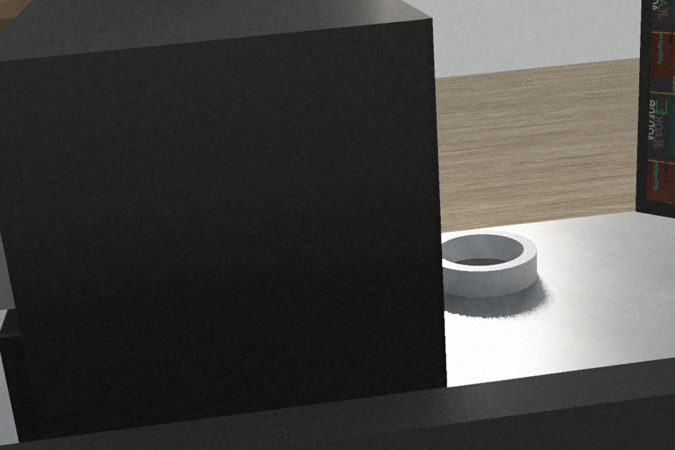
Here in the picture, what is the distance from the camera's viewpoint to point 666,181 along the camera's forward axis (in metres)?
0.762

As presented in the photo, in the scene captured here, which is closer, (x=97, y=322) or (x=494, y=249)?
(x=97, y=322)

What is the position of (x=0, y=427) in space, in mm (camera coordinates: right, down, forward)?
(-238, 142, 724)

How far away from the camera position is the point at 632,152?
393.9cm

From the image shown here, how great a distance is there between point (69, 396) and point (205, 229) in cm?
8.7

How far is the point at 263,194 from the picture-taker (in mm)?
389

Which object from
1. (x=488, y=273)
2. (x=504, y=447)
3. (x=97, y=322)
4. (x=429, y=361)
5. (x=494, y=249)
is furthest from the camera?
(x=494, y=249)

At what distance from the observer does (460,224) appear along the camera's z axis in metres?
3.342

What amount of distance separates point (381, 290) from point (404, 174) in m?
0.049

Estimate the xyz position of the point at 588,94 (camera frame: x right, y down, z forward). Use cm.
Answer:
(118.6, -61.7, 485.9)

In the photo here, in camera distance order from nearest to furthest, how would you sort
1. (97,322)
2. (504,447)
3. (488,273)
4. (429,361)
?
(504,447), (97,322), (429,361), (488,273)

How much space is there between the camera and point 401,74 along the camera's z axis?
0.382 m

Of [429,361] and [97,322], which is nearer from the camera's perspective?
[97,322]

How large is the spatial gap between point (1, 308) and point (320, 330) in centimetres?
12.6

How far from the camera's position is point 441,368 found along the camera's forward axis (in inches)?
16.96

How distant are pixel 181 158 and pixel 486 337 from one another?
18.42 inches

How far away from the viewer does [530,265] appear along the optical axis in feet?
2.885

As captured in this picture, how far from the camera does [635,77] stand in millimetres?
5113

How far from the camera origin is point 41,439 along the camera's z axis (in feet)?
1.381

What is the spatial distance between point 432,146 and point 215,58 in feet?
0.296

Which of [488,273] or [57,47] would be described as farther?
[488,273]

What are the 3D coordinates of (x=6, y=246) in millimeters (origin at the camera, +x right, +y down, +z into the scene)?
(-122, 8, 380)

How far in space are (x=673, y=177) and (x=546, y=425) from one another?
0.518 metres
